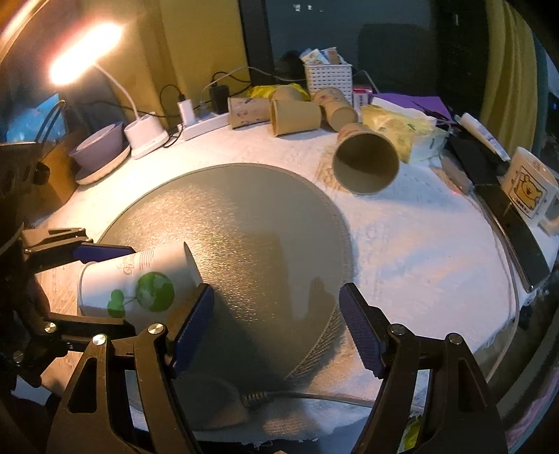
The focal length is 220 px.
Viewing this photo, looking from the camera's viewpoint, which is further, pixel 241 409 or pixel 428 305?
pixel 428 305

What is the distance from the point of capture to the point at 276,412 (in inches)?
4.00

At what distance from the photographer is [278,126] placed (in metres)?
0.334

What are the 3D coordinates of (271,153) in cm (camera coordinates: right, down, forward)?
(-0.6, -12.3, 32.1)

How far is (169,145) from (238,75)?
0.236 meters

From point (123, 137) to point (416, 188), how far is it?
62.1 centimetres

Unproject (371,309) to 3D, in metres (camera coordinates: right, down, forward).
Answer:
(0.043, 0.035, 0.085)

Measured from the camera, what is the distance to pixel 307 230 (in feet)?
0.668

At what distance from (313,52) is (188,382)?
57.7 cm

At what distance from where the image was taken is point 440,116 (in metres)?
0.307

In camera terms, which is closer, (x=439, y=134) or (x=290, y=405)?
(x=290, y=405)

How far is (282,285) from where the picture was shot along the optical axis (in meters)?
0.167

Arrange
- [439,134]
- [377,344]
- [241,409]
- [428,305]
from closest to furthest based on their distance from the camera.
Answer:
[377,344]
[241,409]
[428,305]
[439,134]

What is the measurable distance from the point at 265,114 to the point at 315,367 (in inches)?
17.31

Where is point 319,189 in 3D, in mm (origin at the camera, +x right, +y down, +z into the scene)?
(51, -49, 245)

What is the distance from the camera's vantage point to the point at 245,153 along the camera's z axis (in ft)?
1.090

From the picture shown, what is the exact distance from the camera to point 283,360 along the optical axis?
0.414 feet

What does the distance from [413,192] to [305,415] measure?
25.3 centimetres

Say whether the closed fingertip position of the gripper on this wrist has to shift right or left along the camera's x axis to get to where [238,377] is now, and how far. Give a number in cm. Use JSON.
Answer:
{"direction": "left", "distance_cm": 2.6}

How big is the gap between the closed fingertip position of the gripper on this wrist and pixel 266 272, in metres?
0.049

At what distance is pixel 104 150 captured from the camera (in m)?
0.356

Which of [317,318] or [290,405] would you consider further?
[317,318]

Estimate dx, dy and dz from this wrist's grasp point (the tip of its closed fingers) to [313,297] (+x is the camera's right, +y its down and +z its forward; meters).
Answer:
(0.028, 0.013, 0.027)

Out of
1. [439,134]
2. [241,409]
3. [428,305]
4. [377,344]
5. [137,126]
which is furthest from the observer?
[137,126]

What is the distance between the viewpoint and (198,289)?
104 millimetres

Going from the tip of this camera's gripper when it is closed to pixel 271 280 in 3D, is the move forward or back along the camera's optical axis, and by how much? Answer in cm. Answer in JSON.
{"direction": "forward", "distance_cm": 4.1}

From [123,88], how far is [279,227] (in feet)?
1.631
